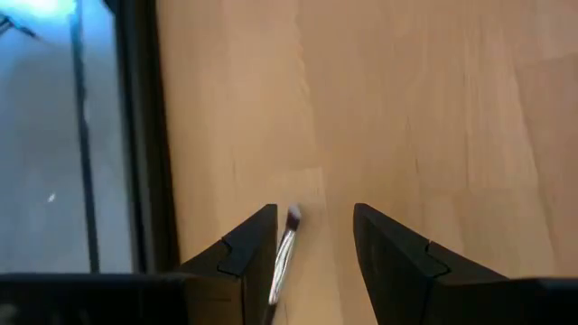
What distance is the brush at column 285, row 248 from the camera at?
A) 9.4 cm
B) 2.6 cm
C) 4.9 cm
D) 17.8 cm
D) 17.8 cm
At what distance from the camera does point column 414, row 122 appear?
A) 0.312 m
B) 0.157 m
B) 0.157 m
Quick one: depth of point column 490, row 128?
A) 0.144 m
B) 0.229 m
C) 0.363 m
A) 0.144 m
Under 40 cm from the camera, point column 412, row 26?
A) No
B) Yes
B) Yes
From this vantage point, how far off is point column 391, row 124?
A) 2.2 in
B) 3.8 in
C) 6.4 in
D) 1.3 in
C) 6.4 in
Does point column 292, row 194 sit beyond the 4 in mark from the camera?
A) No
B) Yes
B) Yes
